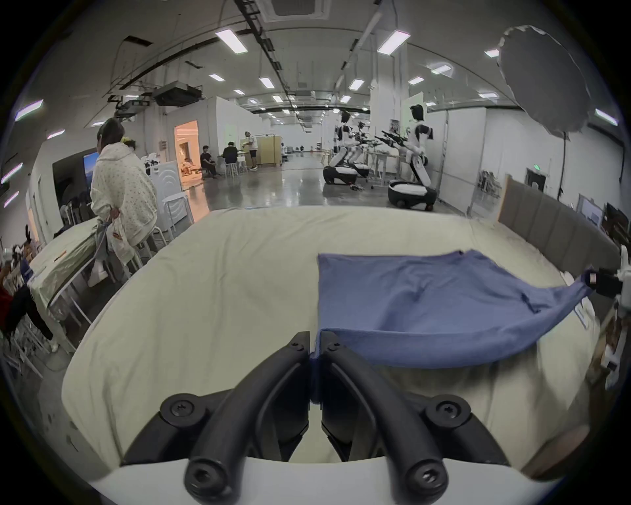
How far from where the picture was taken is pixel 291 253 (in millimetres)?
550

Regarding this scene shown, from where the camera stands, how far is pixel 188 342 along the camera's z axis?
0.908ft

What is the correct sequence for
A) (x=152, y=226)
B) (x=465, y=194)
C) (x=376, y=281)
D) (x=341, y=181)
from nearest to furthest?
(x=376, y=281)
(x=152, y=226)
(x=465, y=194)
(x=341, y=181)

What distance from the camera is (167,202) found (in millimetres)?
1463

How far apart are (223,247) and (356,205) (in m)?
2.263

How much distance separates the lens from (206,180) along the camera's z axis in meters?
5.452

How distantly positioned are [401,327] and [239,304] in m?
0.326

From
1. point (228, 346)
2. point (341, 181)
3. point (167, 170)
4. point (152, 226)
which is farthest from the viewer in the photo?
point (341, 181)

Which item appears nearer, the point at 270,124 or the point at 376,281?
the point at 376,281

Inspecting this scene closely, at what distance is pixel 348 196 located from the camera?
2.946 meters

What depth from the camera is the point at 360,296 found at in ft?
1.295

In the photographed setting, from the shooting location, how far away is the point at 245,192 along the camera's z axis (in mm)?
3557

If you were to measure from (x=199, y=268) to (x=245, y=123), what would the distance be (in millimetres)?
8260

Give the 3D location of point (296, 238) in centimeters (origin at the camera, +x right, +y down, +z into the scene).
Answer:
(-6.5, -5.2, 63.8)

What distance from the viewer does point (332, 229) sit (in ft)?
2.300

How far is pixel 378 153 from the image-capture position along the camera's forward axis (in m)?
3.310

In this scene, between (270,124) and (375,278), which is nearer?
(375,278)

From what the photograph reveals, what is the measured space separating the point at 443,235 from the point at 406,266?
14.82 inches

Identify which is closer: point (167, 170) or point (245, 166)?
point (167, 170)

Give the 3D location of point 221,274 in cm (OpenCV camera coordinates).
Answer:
(-25.4, 5.7, 46.2)

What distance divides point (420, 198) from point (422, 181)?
311 millimetres

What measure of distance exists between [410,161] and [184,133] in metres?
7.758

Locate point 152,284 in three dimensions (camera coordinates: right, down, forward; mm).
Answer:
(-483, 94, 409)
